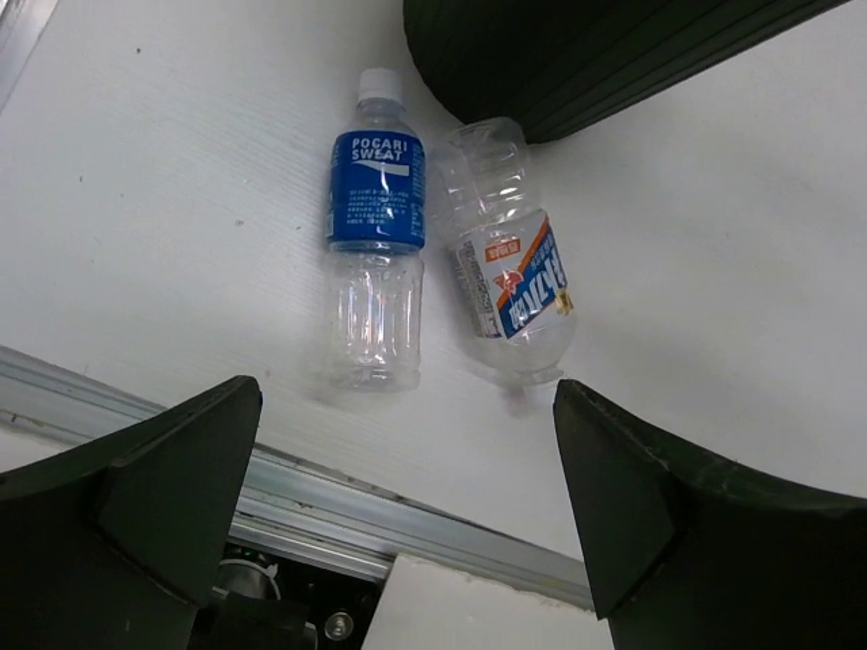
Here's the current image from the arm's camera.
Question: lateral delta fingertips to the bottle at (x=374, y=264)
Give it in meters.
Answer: 0.026 meters to the left

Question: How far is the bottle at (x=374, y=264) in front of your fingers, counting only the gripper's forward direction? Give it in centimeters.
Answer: 16.2 centimeters

